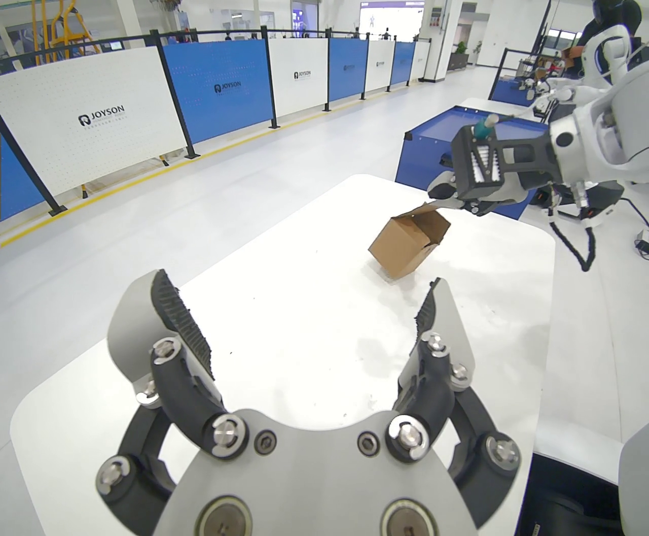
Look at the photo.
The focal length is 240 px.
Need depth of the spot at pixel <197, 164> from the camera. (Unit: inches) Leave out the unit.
102.8
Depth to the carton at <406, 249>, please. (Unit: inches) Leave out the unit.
16.7
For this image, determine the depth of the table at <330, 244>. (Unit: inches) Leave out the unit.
22.2
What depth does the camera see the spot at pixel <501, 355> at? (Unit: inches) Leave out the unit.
14.5
